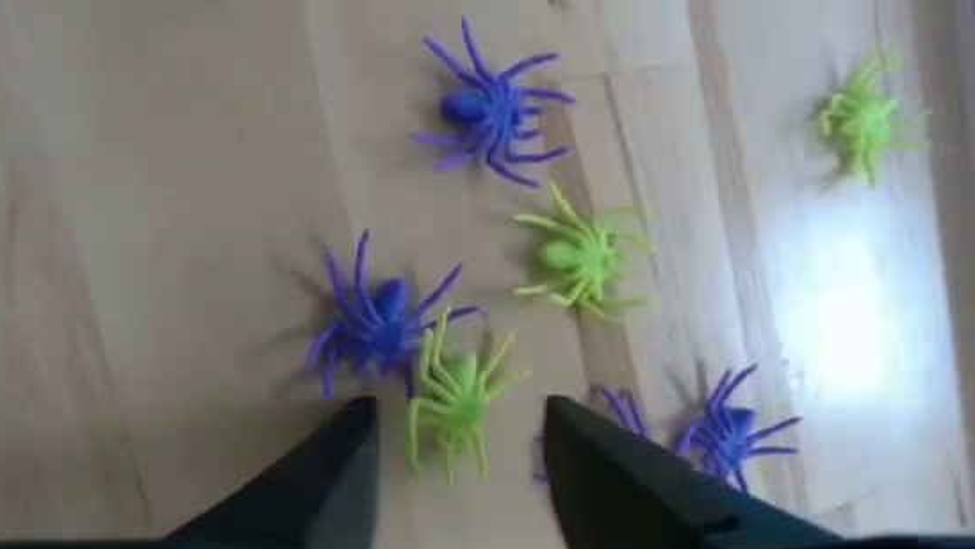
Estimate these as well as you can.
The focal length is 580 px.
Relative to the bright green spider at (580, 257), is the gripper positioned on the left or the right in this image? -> Left.
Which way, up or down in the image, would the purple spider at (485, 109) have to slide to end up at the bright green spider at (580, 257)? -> Down.
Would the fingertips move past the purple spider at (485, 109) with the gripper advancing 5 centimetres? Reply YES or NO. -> YES.
